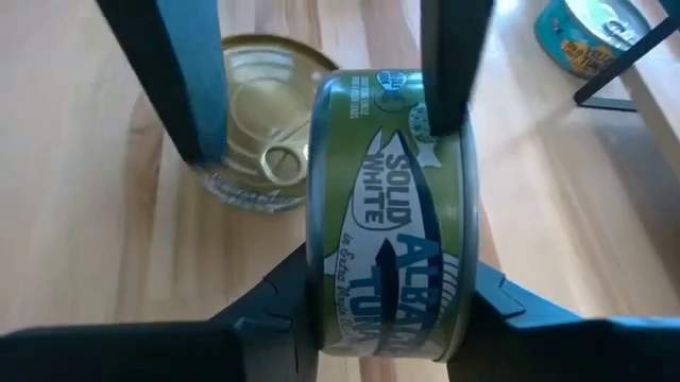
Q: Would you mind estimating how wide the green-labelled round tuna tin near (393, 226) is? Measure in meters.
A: Best guess: 0.033 meters.
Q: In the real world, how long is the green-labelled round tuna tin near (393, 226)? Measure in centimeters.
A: My estimate is 6.8 centimeters.
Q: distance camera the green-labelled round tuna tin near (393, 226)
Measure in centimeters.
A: I'd estimate 6.6 centimeters.
